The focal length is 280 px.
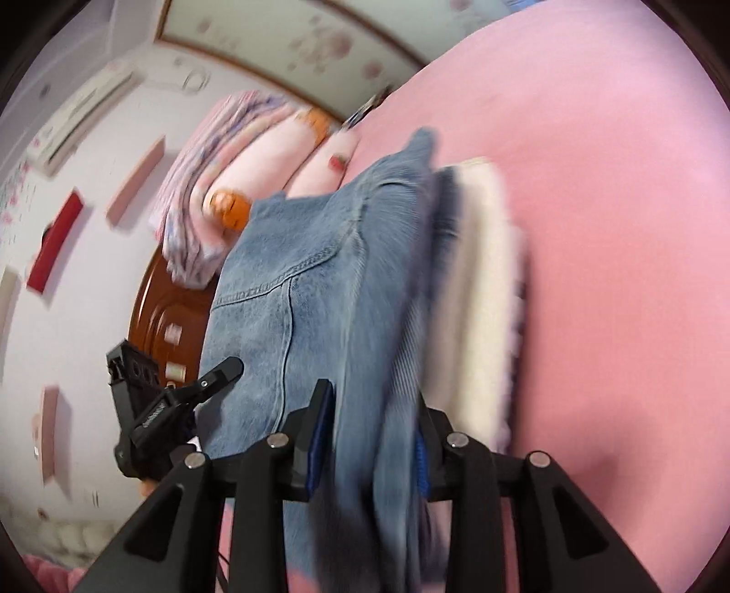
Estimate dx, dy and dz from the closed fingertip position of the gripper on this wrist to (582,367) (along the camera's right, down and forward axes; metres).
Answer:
(0.149, 0.001, 0.020)

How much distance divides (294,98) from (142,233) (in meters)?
1.402

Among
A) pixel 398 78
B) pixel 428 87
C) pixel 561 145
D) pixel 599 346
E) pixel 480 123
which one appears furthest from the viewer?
pixel 398 78

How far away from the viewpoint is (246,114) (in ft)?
2.298

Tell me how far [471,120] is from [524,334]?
1.325 ft

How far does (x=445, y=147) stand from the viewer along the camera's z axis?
413 millimetres

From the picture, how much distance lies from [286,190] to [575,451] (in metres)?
0.880

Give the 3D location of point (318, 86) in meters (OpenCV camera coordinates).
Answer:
(-0.329, -1.572, 1.453)

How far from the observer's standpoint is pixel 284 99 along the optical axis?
78.0 centimetres

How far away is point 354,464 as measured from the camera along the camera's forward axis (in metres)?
0.094

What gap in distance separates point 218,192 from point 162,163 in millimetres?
901

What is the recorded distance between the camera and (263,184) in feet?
2.263

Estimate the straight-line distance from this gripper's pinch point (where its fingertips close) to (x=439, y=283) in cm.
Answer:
6.5

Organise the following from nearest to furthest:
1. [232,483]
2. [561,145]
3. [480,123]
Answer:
[232,483]
[561,145]
[480,123]

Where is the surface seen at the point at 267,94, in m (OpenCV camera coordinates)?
(-0.358, -0.796, 0.740)

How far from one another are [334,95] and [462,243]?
2.032m

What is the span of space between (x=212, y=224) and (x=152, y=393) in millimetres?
591

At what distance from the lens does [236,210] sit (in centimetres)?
65.0

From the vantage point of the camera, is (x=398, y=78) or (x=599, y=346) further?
(x=398, y=78)

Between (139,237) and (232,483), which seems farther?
(139,237)

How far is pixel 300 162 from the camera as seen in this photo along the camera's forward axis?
80.1 cm

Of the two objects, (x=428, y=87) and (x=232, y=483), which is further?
(x=428, y=87)

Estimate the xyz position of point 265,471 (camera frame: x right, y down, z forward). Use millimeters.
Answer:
(-28, 43, 65)

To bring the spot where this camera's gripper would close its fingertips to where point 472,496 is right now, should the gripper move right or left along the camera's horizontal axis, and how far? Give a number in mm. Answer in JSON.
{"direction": "right", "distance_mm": 26}

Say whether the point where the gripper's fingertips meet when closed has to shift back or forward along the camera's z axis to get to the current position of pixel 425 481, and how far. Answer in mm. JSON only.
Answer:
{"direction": "back", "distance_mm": 61}

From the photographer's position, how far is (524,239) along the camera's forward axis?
0.229 m

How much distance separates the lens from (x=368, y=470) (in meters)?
0.094
